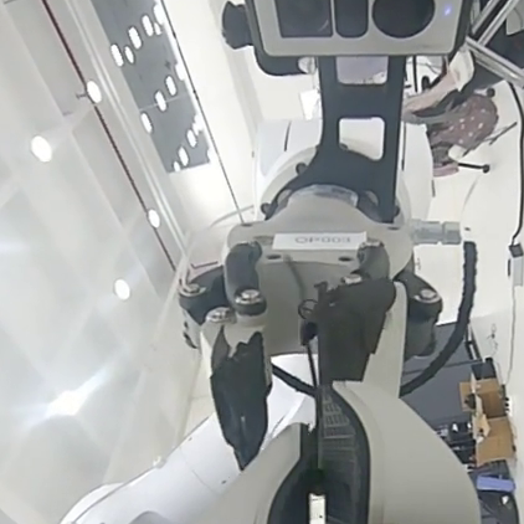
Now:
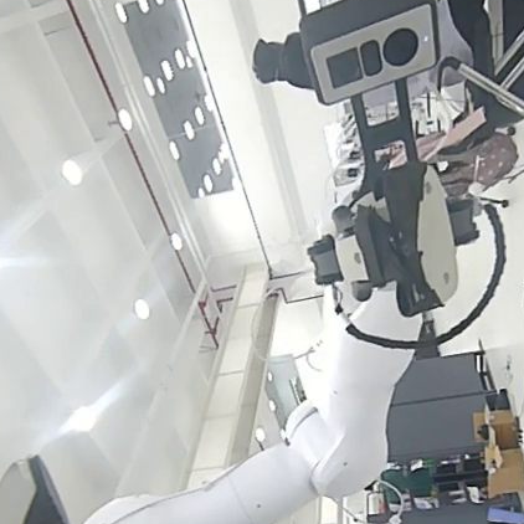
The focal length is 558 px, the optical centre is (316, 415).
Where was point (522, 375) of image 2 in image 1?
[507, 343]
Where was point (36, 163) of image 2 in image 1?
[3, 140]
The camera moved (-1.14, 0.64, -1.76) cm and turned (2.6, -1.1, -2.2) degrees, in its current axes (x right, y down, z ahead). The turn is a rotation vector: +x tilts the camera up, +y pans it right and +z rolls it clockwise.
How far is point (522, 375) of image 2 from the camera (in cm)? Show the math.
In image 1: (507, 343)
Lens distortion: small
Without the rotation = (507, 343) rotated by (-2.6, 1.1, 2.2) degrees = (520, 376)
Parallax in x = 520 - 522 = -2 px, too small to triangulate
Estimated depth ≈ 441.8 cm
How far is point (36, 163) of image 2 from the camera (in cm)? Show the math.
In image 1: (3, 140)
Lens distortion: small
Without the rotation = (3, 140) rotated by (-2.6, 1.1, 2.2) degrees = (33, 162)
Parallax in x = 33 - 36 = -3 px, too small to triangulate
Estimated depth ≈ 573.8 cm
